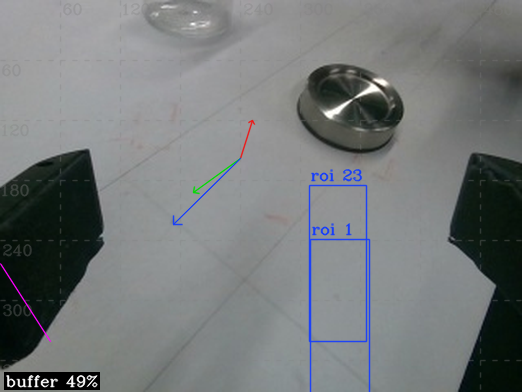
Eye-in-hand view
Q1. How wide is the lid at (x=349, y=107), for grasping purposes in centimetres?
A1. I'd estimate 6.9 cm.

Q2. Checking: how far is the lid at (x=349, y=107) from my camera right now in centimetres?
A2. It's 24.5 cm away.

